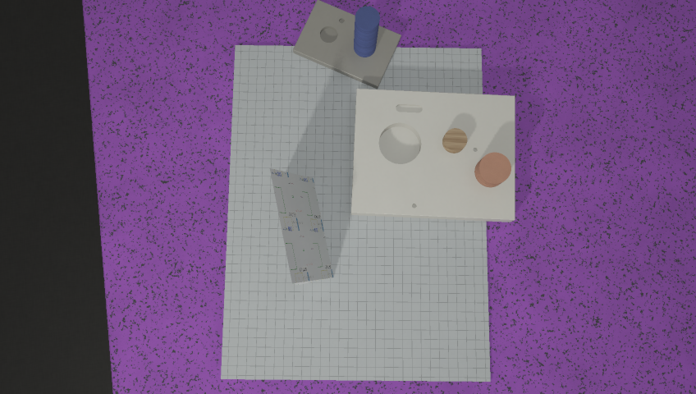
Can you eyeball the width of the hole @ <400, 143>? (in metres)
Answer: around 0.045 metres
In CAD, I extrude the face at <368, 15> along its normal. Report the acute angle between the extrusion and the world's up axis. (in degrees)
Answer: around 0 deg
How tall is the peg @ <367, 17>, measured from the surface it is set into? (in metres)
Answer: around 0.070 metres
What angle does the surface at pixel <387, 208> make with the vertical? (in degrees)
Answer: around 90 deg
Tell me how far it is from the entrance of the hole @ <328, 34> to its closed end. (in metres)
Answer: around 0.006 metres
